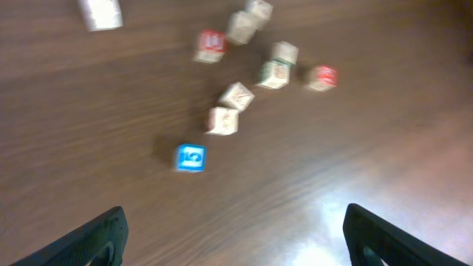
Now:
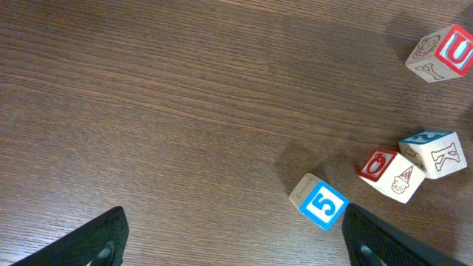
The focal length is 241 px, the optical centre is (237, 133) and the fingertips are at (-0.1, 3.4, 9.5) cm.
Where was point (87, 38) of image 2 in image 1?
out of view
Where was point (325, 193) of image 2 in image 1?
[190, 149]
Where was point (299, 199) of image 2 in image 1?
[177, 163]
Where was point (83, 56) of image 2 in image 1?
out of view
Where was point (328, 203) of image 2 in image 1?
[195, 154]
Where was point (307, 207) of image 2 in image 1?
[183, 164]
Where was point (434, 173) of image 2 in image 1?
[241, 107]
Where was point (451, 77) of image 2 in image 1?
[221, 55]
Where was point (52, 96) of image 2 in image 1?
out of view
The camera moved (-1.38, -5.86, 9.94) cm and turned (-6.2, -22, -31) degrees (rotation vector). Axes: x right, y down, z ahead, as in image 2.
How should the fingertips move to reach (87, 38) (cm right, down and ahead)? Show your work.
Same point in image 1: out of view, so can't triangulate
Estimated depth ≈ 20.3 cm
Right of the camera ≈ -12.8 cm
Down from the camera ≈ -8.1 cm
From the fingertips = (right, down, depth) − fingertips = (-12.8, -8.1, 20.3) − (-0.1, 3.4, 9.5) = (-12.7, -11.5, 10.8) cm
Would closing now pinch that exact spot? no
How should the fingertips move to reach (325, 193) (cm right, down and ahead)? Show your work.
Same point in image 1: (190, 149)
Lens distortion: small
Without the rotation = (190, 149) rotated by (6.2, 22, 31) degrees = (285, 122)
Shift in y = 122 − 193 = -71 px
Pixels from centre = 122 − 133 = -11 px
Depth = (focal length × move down − pixels from centre × move ahead) / shift = (241 × (-5.86) − (-11) × 9.94) / (-71) = (-1412.26 − (-109.34)) / (-71) = -1302.92 / (-71) = 18.4 cm
Right of the camera = (x − centre x) × depth / focal length = (325 − 237) × 18.4 / 241 = 6.7 cm
Down from the camera = (y − centre y) × depth / focal length = (193 − 133) × 18.4 / 241 = 4.6 cm
From the fingertips = (right, down, depth) − fingertips = (6.7, 4.6, 18.4) − (-0.1, 3.4, 9.5) = (6.8, 1.2, 8.9) cm
Would closing now pinch that exact spot? no
